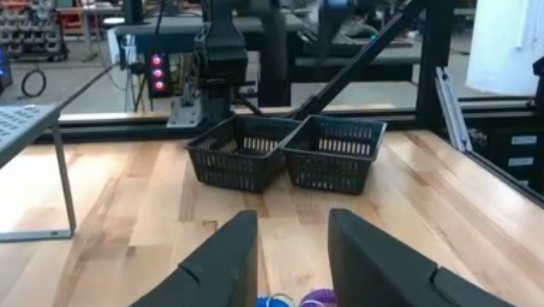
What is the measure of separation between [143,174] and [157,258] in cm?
21.2

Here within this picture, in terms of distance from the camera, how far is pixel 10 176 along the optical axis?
0.611 metres

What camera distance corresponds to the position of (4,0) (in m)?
4.065

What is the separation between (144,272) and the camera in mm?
407

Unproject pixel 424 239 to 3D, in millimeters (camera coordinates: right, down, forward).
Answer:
(150, 85, 459)

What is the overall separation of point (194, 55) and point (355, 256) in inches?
26.33

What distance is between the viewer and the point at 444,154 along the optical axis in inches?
26.92

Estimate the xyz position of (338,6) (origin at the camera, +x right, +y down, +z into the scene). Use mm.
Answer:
(67, -148, 461)

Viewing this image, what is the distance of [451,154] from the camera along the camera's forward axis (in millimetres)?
684

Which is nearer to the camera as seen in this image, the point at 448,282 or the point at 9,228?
the point at 448,282

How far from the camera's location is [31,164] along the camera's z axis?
0.650m

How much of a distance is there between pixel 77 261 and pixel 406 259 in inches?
16.15

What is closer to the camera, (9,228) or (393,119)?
(9,228)

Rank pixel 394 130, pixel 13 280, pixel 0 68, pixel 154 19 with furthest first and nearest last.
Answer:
pixel 0 68, pixel 154 19, pixel 394 130, pixel 13 280

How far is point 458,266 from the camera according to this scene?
0.417 meters

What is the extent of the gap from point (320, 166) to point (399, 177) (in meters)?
0.117

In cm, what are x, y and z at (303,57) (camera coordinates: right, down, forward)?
(7.5, -23.6, 112.5)

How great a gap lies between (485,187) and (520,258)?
0.523 feet

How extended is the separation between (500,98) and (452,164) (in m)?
0.357

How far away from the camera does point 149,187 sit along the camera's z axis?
1.889 feet

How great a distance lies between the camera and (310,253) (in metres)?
0.436

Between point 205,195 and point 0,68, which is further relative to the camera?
point 0,68

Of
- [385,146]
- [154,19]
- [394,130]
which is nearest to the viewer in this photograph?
[385,146]
